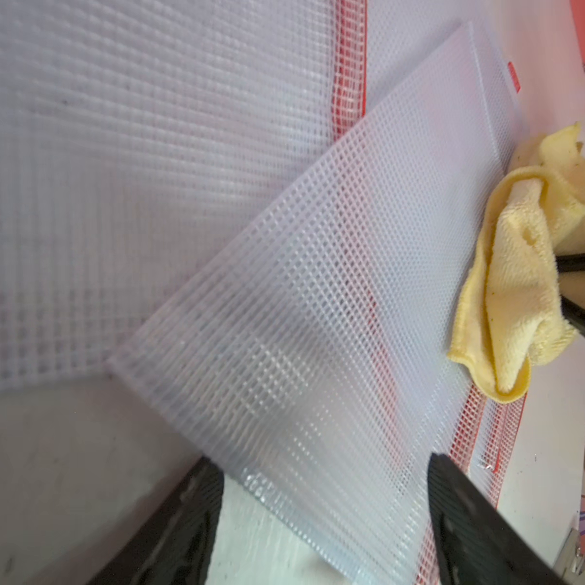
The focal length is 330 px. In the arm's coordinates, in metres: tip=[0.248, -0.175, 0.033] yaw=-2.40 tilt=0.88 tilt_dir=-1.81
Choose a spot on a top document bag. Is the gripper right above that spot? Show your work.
Top document bag: at (308, 313)
Spot straight below the gripper: (272, 446)
Error right in the picture ≈ 0.014 m
Error up in the picture ≈ 0.042 m
Picture right, in the arm's axes = (cos(yaw), sin(yaw)) = (cos(-2.40), sin(-2.40)) = (-0.737, -0.675)
Picture up, in the arm's axes = (-sin(yaw), cos(yaw)) = (0.675, -0.737)
Move = error right × picture right + error up × picture up = 0.014 × (-0.737, -0.675) + 0.042 × (0.675, -0.737) = (0.018, -0.040) m
New position = tip + move = (0.248, -0.175) + (0.018, -0.040) = (0.266, -0.215) m
Length of the move = √(0.018² + (-0.040)²) = 0.044 m
Lined up (within 0.02 m)? 0.044 ≥ 0.02, so no
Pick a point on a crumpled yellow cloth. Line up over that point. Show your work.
Crumpled yellow cloth: at (520, 284)
Spot straight below the gripper: (272, 446)
Error right in the picture ≈ 0.154 m
Error up in the picture ≈ 0.049 m
Picture right, in the arm's axes = (cos(yaw), sin(yaw)) = (cos(-2.40), sin(-2.40)) = (-0.737, -0.675)
Picture up, in the arm's axes = (-sin(yaw), cos(yaw)) = (0.675, -0.737)
Move = error right × picture right + error up × picture up = 0.154 × (-0.737, -0.675) + 0.049 × (0.675, -0.737) = (-0.080, -0.140) m
New position = tip + move = (0.248, -0.175) + (-0.080, -0.140) = (0.168, -0.315) m
Length of the move = √((-0.080)² + (-0.140)²) = 0.161 m
Lined up already (within 0.02 m)? 0.161 ≥ 0.02, so no
